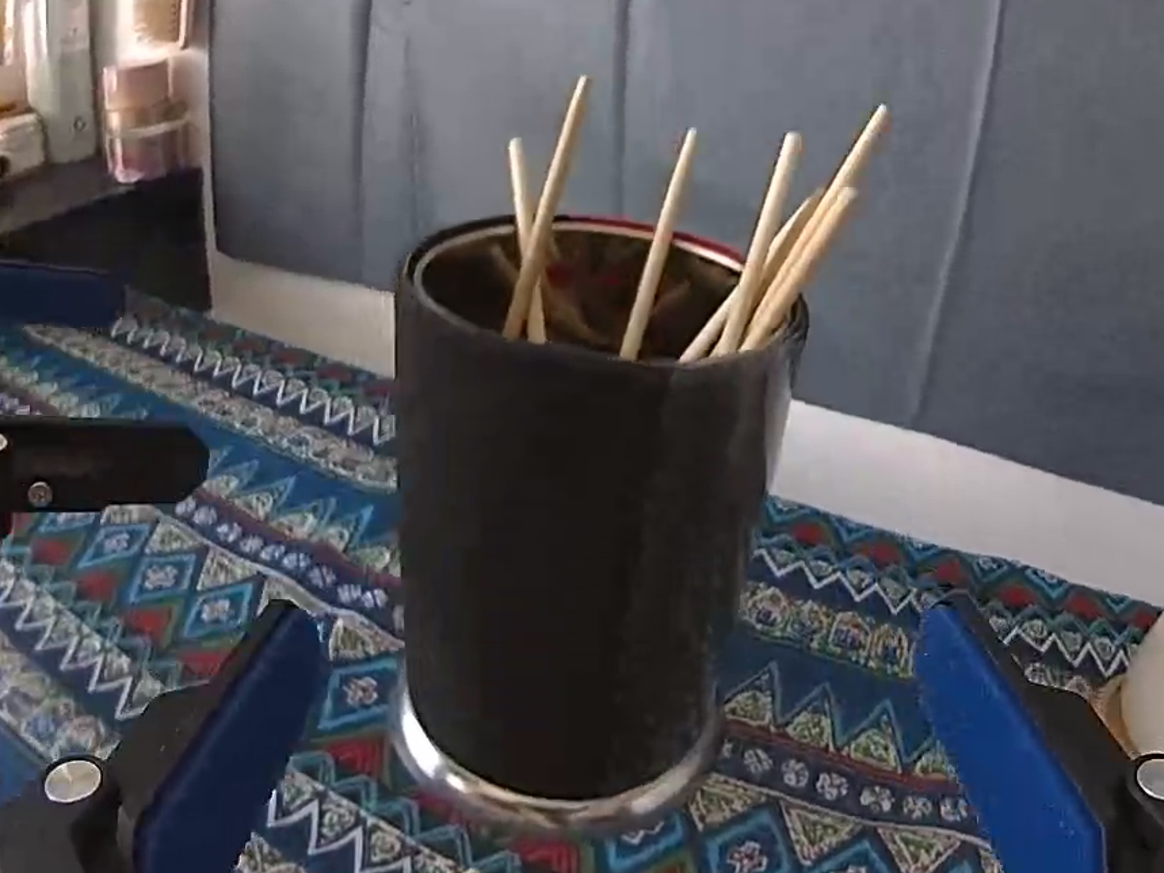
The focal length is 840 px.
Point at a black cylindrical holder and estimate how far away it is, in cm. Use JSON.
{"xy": [583, 495], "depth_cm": 18.1}
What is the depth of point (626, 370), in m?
0.168
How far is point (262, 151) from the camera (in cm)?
60.7
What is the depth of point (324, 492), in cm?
38.1
